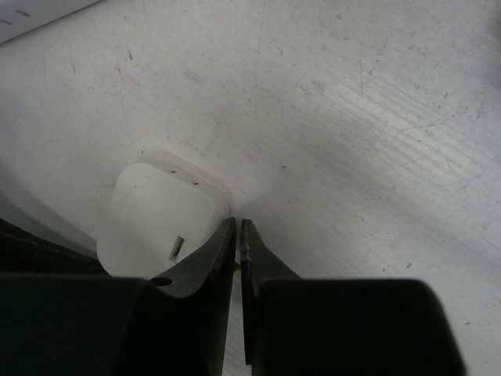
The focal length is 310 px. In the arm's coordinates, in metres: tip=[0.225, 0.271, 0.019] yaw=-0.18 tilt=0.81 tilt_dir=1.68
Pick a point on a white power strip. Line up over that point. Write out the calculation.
White power strip: pixel (21, 16)
Spot straight below the gripper: (240, 224)
Error right in the picture ≈ -0.108 m
Error up in the picture ≈ 0.101 m
Picture right, in the arm's axes = (cos(yaw), sin(yaw)) = (cos(-0.18), sin(-0.18)) = (0.984, -0.179)
Picture up, in the arm's axes = (-sin(yaw), cos(yaw)) = (0.179, 0.984)
Move = error right × picture right + error up × picture up = -0.108 × (0.984, -0.179) + 0.101 × (0.179, 0.984) = (-0.088, 0.119) m
New position = tip + move = (0.225, 0.271) + (-0.088, 0.119) = (0.137, 0.390) m
Distance to move = √((-0.088)² + 0.119²) = 0.148 m
Already lined up (within 0.02 m)? 0.148 ≥ 0.02, so no
